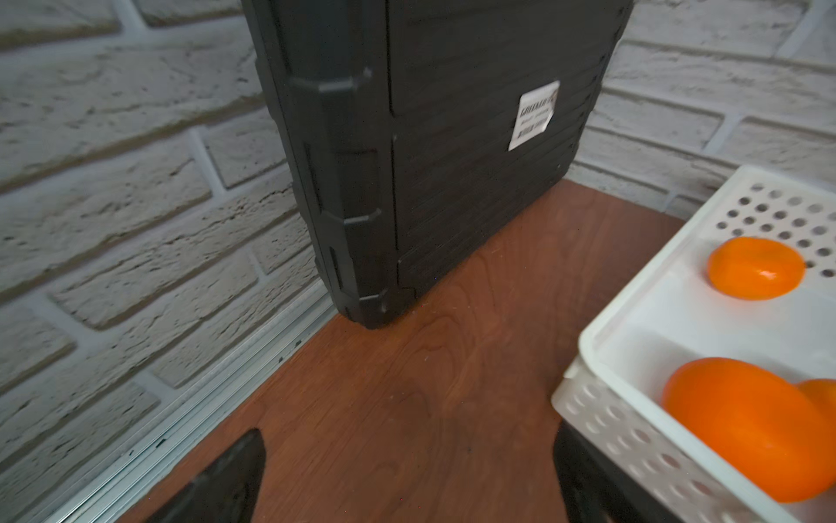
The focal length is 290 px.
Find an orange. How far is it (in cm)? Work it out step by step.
Position in the image: (756, 269)
Opposite edges: (753, 299), (759, 238)
Size in pixels = √((759 − 753)² + (299 − 238)²) = 61 px
Actual size ≈ 5.6 cm
Depth = focal length × actual size / size in pixels = 290 × 5.6 / 61 = 26.6 cm
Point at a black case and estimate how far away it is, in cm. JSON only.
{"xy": [393, 84], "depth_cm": 14.2}
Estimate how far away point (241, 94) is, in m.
0.19
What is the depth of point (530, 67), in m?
0.21
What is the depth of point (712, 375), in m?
0.19
